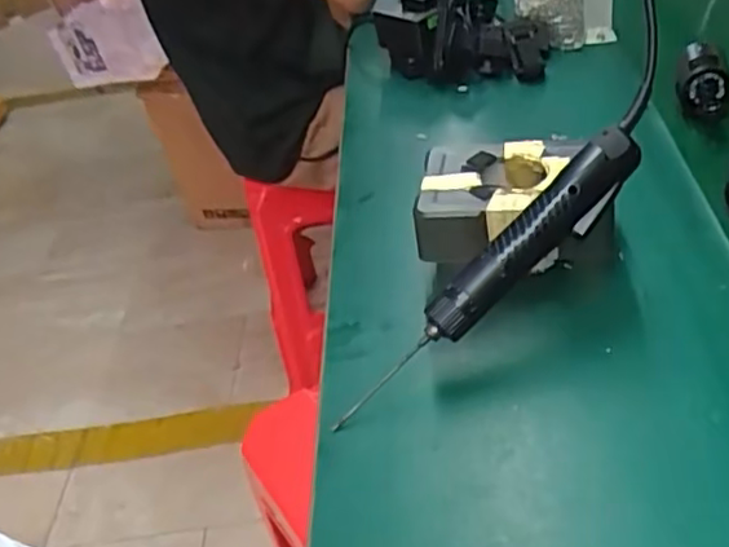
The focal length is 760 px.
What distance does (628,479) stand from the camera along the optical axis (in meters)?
0.453

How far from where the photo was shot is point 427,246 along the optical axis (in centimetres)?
62.2

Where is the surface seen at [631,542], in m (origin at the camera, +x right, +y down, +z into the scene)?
(0.160, 0.161, 0.421)

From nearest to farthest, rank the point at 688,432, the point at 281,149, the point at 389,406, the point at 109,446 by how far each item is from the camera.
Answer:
1. the point at 688,432
2. the point at 389,406
3. the point at 281,149
4. the point at 109,446

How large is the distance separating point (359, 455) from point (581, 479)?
0.155 metres

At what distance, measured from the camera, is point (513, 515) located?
457 millimetres

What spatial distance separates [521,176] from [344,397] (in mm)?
250

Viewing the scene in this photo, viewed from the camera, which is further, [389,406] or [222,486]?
[222,486]

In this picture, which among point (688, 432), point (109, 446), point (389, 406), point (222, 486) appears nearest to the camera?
point (688, 432)

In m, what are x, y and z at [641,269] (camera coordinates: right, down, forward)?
(0.237, -0.003, 0.619)

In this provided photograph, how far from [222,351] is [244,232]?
51.5 cm

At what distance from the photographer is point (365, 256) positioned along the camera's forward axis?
71.0cm

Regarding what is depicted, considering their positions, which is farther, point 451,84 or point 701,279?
point 451,84

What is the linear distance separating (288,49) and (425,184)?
712 mm

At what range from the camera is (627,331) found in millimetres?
562

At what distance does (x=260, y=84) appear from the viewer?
131.9cm

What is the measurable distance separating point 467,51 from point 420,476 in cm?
61.0

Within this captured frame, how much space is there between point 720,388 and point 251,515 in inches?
44.41

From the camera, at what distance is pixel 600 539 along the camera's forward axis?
0.428 metres

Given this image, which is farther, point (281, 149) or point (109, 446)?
point (109, 446)

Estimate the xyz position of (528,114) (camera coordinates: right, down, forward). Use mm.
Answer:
(202, -188, 918)

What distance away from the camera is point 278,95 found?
4.308ft

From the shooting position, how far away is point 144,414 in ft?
5.971
